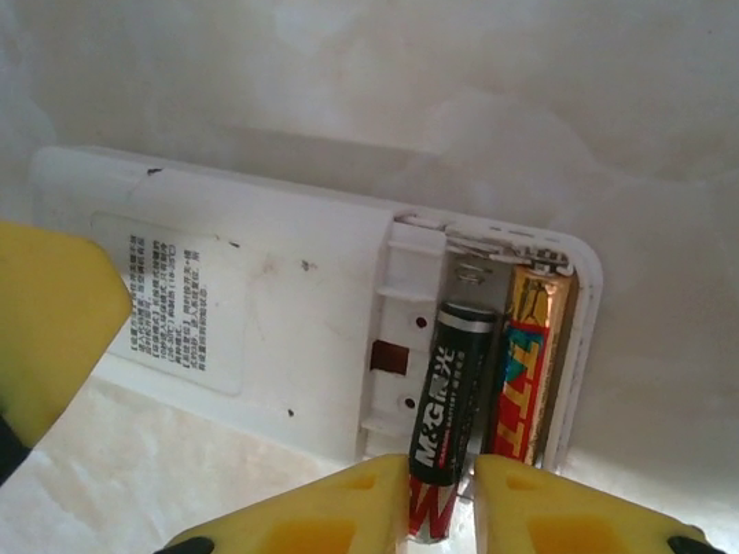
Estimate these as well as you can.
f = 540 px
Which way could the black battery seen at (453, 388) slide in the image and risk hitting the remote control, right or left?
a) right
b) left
b
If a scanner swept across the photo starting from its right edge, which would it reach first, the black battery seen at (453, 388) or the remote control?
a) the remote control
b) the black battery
b
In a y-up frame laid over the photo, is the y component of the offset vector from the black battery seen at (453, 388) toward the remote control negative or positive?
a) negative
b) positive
b
